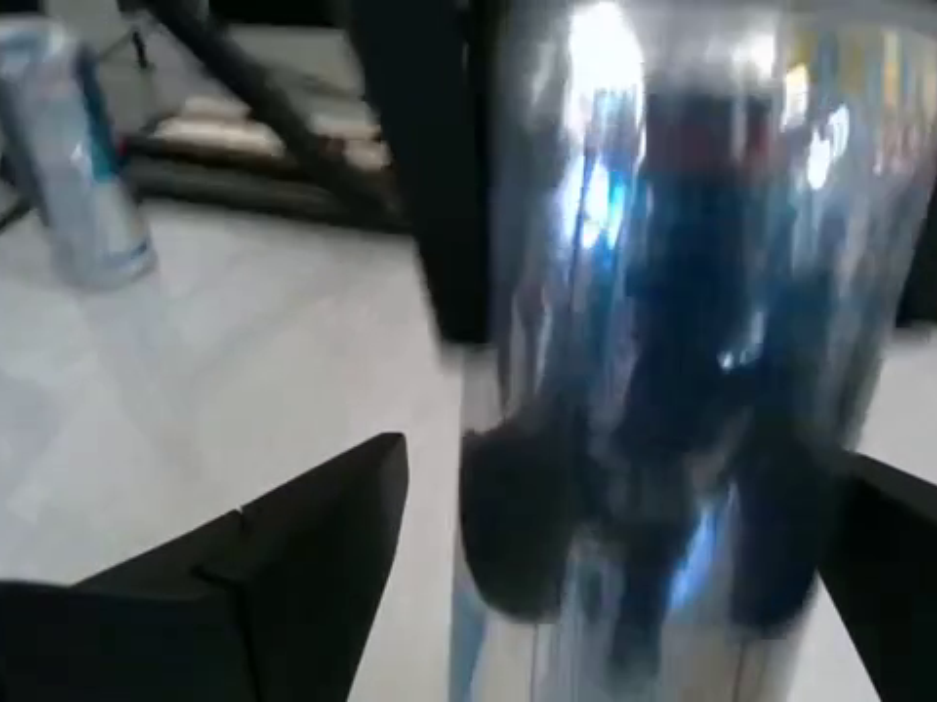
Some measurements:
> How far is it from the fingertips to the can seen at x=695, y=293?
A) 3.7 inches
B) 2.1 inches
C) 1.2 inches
B) 2.1 inches
